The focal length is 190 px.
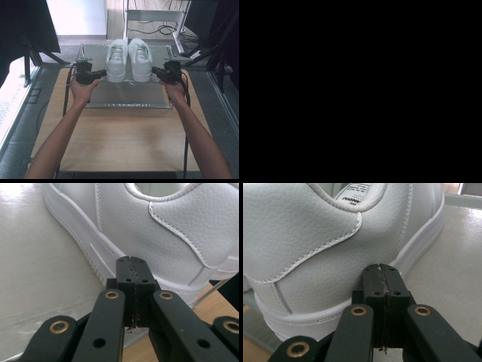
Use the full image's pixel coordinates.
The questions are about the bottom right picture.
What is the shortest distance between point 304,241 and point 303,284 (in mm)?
21

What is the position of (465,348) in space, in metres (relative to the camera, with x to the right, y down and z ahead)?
(0.029, 0.021, 0.053)

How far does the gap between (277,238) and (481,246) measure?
195mm

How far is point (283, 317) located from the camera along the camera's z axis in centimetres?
10.1

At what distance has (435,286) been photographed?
6.66 inches

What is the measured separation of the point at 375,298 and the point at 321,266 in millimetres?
31

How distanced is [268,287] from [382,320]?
0.185 ft

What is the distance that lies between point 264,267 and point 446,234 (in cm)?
19.3

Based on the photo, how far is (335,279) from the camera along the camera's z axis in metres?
0.09

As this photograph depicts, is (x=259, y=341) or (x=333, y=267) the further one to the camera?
(x=259, y=341)

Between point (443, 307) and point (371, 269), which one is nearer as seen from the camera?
point (371, 269)

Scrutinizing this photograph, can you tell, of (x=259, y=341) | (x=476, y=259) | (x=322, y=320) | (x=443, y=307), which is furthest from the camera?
(x=259, y=341)

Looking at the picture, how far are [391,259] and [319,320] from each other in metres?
0.06

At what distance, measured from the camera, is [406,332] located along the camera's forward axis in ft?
0.25

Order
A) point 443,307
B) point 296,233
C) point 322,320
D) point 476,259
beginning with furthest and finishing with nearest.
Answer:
1. point 476,259
2. point 443,307
3. point 322,320
4. point 296,233

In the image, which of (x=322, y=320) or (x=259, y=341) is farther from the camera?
(x=259, y=341)

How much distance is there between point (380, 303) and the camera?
7.7cm

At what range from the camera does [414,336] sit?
6.3 centimetres

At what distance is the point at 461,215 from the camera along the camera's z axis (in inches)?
9.17

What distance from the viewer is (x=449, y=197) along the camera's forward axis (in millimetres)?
259

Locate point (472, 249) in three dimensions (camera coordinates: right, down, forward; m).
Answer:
(0.112, -0.024, 0.193)

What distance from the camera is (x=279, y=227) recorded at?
0.08m

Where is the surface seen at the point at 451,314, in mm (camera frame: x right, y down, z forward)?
(69, 33, 148)
